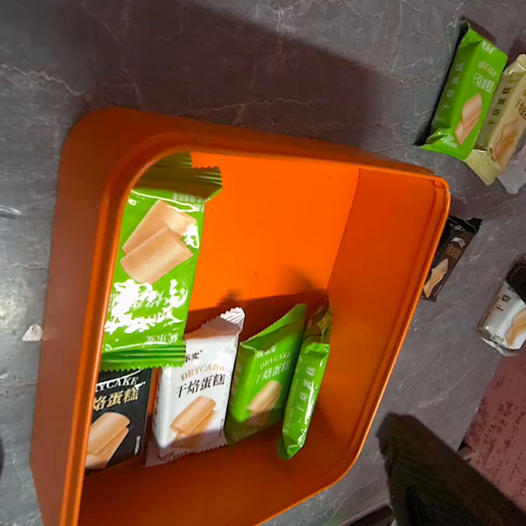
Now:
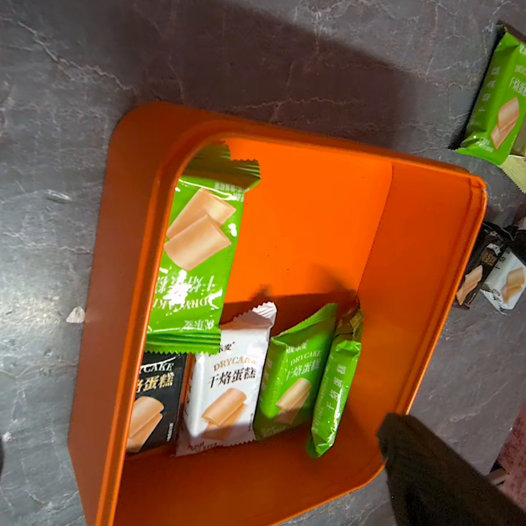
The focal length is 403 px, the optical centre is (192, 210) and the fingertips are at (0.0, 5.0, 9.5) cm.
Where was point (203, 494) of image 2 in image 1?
[174, 504]
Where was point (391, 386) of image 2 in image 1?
[361, 381]
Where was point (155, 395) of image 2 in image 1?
[120, 410]
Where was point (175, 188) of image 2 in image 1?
[129, 202]
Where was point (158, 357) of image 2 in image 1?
[120, 373]
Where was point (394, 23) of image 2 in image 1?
[358, 20]
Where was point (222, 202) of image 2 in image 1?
[181, 213]
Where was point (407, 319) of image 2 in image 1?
[376, 316]
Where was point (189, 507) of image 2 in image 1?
[160, 519]
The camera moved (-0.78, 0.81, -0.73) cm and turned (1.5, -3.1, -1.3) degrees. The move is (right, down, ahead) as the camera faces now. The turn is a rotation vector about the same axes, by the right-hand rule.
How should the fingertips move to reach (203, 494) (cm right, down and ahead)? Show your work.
In image 1: (174, 504)
Lens distortion: small
Without the rotation = (174, 504) rotated by (-1.5, 3.1, 1.3) degrees = (189, 520)
Disparity in y = 520 - 494 = 26 px
Pixels from centre = 520 - 210 = 310 px
Depth = (focal length * move down - pixels from centre * move ahead) / disparity = (403 * 0.81 - 310 * (-0.73)) / 26 = (326.43 - (-226.3)) / 26 = 552.73 / 26 = 21.3 cm
Right of the camera: about 0.6 cm
Down from the camera: about 14.1 cm
Offset = (right, down, depth) - fingertips = (0.6, 14.1, 21.3) - (0.0, 5.0, 9.5) = (0.6, 9.1, 11.8) cm
Would closing now pinch that exact spot? no
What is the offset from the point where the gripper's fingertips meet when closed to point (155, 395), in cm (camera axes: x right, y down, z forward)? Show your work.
In image 1: (120, 410)
Lens distortion: small
Without the rotation = (120, 410) rotated by (-1.5, 3.1, 1.3) degrees = (137, 420)
Disparity in y = 420 - 395 = 25 px
Pixels from centre = 420 - 210 = 210 px
Depth = (focal length * move down - pixels from centre * move ahead) / disparity = (403 * 0.81 - 210 * (-0.73)) / 25 = (326.43 - (-153.3)) / 25 = 479.73 / 25 = 19.2 cm
Right of the camera: about -1.8 cm
Down from the camera: about 8.2 cm
Offset = (right, down, depth) - fingertips = (-1.8, 8.2, 19.2) - (0.0, 5.0, 9.5) = (-1.8, 3.2, 9.7) cm
Would closing now pinch that exact spot? no
